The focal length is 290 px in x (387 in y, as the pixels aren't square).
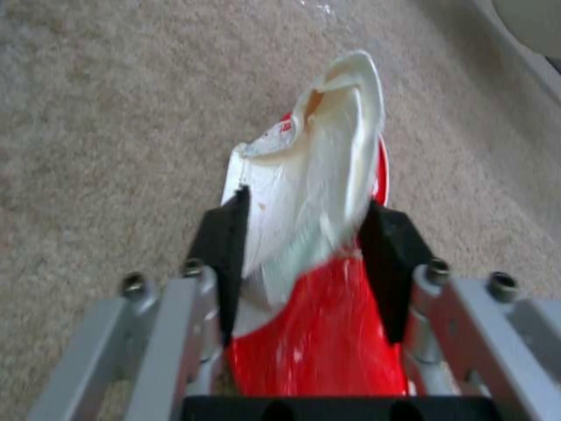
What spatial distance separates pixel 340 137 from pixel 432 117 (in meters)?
0.193

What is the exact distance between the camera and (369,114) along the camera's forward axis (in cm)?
12.7

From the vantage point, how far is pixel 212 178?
145 millimetres

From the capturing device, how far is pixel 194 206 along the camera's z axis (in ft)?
0.444

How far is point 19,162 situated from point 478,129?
0.380 m

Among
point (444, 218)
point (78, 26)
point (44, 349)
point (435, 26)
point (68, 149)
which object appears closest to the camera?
point (44, 349)

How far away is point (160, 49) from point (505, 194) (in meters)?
0.323

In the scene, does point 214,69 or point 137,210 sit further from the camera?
point 214,69

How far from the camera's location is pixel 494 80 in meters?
0.399

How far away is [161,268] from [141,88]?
0.073m

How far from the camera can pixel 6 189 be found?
0.342 feet

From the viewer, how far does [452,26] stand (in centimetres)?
40.7

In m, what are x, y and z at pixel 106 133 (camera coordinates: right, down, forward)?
(-0.079, -0.027, 0.128)

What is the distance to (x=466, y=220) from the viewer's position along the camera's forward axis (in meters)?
0.235

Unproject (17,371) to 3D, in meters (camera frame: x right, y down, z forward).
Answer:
(-0.082, 0.038, 0.089)

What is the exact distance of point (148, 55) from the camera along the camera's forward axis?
153 millimetres

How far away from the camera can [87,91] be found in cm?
13.1

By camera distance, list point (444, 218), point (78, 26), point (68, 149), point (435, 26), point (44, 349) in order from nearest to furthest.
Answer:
point (44, 349)
point (68, 149)
point (78, 26)
point (444, 218)
point (435, 26)

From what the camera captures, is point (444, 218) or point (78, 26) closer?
point (78, 26)

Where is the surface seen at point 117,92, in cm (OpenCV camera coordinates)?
(-8.0, -4.3, 13.7)

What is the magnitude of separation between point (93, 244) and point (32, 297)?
0.022 metres

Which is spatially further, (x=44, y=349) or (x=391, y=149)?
(x=391, y=149)

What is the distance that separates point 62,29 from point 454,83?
1.195 feet
